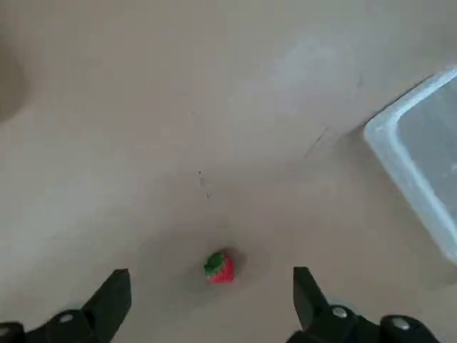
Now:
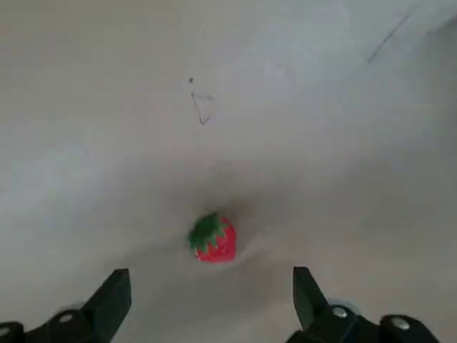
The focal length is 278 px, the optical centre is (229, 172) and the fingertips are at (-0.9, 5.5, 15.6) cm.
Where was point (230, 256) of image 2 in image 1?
[231, 280]
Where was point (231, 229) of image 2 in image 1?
[230, 262]
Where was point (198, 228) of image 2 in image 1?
[209, 262]
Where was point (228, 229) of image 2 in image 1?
[228, 261]
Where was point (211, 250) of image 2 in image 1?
[217, 275]
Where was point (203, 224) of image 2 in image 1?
[212, 259]
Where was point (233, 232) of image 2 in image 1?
[231, 264]
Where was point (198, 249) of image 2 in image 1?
[210, 275]
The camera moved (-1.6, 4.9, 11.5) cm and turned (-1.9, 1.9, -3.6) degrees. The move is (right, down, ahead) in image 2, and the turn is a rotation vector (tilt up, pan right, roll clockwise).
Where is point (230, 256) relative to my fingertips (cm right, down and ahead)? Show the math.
Match in image 1: (231, 280)
Lens distortion: small, but there's too little parallax to triangulate reliably
Estimated depth ≈ 18.8 cm
Right of the camera = (x − centre x) × depth / focal length = (230 − 229) × 18.8 / 278 = 0.1 cm
Down from the camera = (y − centre y) × depth / focal length = (256 − 172) × 18.8 / 278 = 5.7 cm
Offset = (right, down, depth) − fingertips = (0.1, 5.7, 18.8) − (-0.9, 5.5, 15.6) = (1.0, 0.2, 3.2) cm
If I closed now, would that point be between the fingertips? no
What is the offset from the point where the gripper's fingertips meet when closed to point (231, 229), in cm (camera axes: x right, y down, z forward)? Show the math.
Match in image 1: (230, 262)
Lens distortion: small
With the camera's turn undone = (230, 262) rotated by (1.9, -1.9, 3.6) degrees = (216, 252)
Disparity in y = 252 − 229 = 23 px
Pixels from centre = 252 − 172 = 80 px
Depth = (focal length × move down − pixels from centre × move ahead) / disparity = (278 × 4.9 − 80 × 11.5) / 23 = (1362.2 − 920) / 23 = 442.2 / 23 = 19.2 cm
Right of the camera = (x − centre x) × depth / focal length = (231 − 229) × 19.2 / 278 = 0.1 cm
Down from the camera = (y − centre y) × depth / focal length = (229 − 172) × 19.2 / 278 = 3.9 cm
Offset = (right, down, depth) − fingertips = (0.1, 3.9, 19.2) − (-0.9, 5.5, 15.6) = (1.0, -1.6, 3.6) cm
If I closed now, would that point be between the fingertips? no
